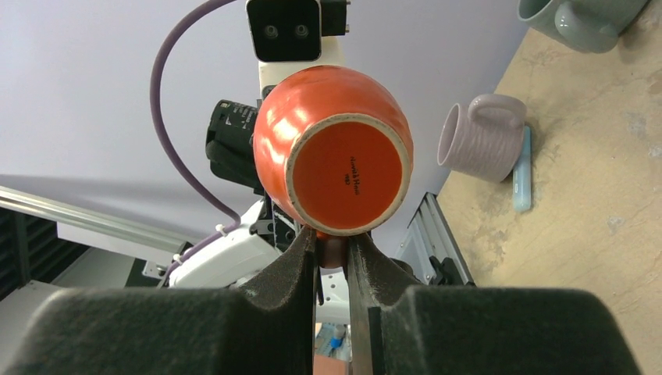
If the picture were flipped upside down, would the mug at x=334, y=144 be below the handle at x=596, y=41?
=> no
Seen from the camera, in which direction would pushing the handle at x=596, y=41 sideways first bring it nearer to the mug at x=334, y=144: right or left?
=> left
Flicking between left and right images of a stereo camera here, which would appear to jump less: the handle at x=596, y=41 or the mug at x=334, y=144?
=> the handle
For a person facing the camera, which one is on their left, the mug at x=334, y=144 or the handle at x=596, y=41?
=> the handle
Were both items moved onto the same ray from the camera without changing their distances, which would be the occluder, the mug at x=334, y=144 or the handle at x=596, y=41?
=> the mug
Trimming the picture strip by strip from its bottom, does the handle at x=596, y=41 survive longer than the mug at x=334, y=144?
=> yes
